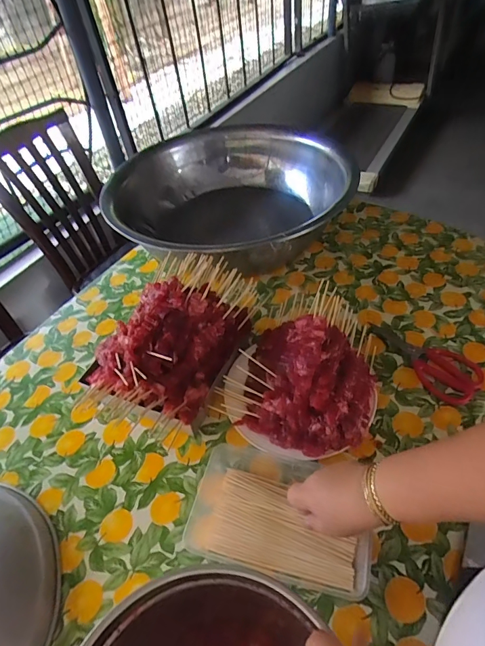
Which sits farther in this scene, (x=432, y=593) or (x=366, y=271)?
(x=366, y=271)

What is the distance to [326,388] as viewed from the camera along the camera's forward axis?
615 mm

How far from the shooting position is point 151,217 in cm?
114.2

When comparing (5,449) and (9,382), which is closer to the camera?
(5,449)

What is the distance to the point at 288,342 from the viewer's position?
699mm

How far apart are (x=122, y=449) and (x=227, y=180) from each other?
0.815 metres

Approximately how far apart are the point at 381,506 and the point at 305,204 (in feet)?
2.842

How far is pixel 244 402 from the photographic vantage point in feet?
2.235

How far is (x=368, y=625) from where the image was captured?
485mm

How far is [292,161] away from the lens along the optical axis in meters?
1.174

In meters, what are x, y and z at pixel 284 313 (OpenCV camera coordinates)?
(0.087, -0.019, 0.855)

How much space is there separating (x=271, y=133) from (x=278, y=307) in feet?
1.924

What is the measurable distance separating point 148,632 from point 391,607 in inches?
11.42

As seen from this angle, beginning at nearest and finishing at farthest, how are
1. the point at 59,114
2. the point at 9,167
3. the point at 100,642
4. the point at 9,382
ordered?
the point at 100,642, the point at 9,382, the point at 9,167, the point at 59,114

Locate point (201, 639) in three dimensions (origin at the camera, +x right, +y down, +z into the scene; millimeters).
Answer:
(-45, 346, 446)

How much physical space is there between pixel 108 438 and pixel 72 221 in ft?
3.404

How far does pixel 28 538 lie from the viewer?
55.8 centimetres

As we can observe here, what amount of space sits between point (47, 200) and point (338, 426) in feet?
4.143

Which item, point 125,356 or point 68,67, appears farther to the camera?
point 68,67

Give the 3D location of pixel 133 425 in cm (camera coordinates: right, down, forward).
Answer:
(-18.9, 17.7, 70.3)

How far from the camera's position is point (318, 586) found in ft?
1.675

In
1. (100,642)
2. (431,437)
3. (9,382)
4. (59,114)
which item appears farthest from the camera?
(59,114)

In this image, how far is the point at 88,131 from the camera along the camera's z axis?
1.581 m
